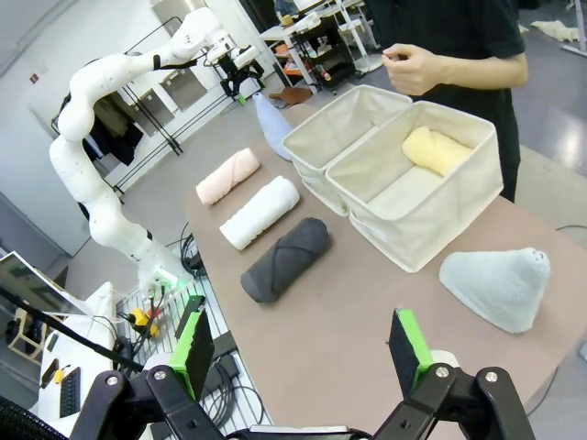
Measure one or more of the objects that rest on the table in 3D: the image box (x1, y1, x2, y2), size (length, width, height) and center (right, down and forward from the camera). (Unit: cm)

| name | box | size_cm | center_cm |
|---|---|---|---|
| light blue towel | [439, 248, 550, 334] | [18.2, 4.9, 20.1] | [25.9, 7.5, 39.7] |
| beige fabric storage bin | [327, 102, 503, 273] | [30.5, 23.2, 14.6] | [24.3, -8.1, 60.9] |
| dark gray rolled towel | [240, 218, 329, 302] | [20.5, 5.7, 7.6] | [-0.4, 9.2, 67.4] |

